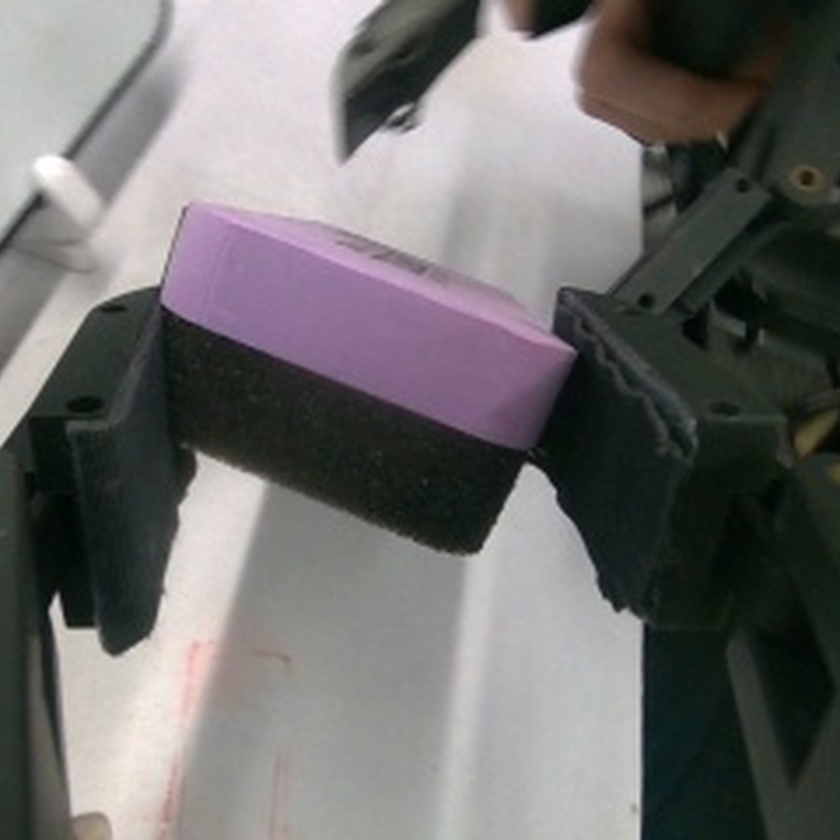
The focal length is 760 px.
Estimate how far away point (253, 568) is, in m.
0.192
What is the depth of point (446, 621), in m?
0.197
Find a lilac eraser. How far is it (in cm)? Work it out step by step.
Pixel: (337, 306)
Endpoints: (175, 240), (555, 391)
Apparent span = √((555 − 175)² + (391 − 240)²) = 409 px
Physical span ≈ 5.3 cm
Distance from the camera = focal length × physical span ÷ apparent span = 760 × 5.3 ÷ 409 = 9.8 cm
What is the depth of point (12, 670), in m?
0.056
